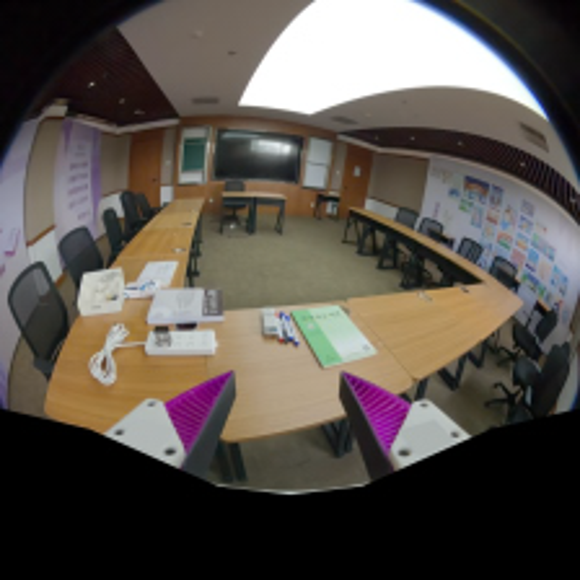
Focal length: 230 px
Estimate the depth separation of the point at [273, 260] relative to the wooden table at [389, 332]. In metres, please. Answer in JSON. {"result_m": 2.39}
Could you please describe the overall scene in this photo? This is a meeting room with wooden tables arranged around an open carpeted area and dark chairs along the sides. A dark screen hangs on the far wall, and pictures decorate the wall on the right. Some items, including a power strip and a green booklet, lie on the nearest tables, with two gripper fingers in the foreground.
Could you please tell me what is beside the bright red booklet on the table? The booklet is green, with markers beside it.
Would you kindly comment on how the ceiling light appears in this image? The large ceiling light is overexposed and looks pure white.
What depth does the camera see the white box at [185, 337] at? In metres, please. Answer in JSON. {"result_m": 0.62}
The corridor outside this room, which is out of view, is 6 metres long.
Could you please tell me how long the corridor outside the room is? 6 metres
